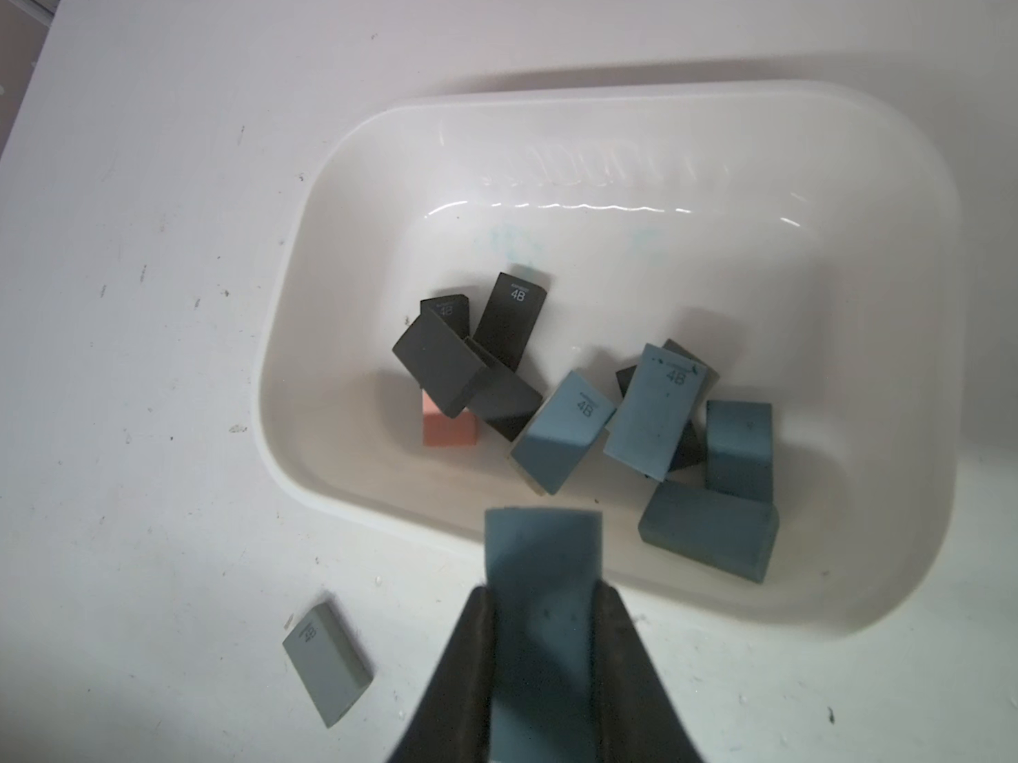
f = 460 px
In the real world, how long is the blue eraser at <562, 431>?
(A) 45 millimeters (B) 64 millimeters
(A)
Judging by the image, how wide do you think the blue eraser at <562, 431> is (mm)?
26 millimeters
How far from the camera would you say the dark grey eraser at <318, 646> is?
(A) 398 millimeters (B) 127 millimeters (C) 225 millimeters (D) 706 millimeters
(C)
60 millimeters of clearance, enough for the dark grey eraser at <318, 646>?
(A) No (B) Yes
(B)
